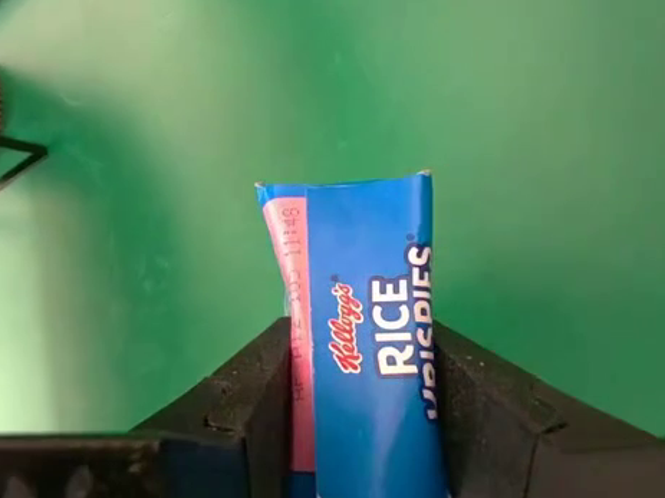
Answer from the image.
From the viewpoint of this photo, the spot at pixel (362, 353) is 8.4 centimeters away.
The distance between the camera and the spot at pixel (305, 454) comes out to 8.1 centimeters.
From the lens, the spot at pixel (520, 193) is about 21.5 centimeters away.
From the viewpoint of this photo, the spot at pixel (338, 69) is 26.4 centimeters away.
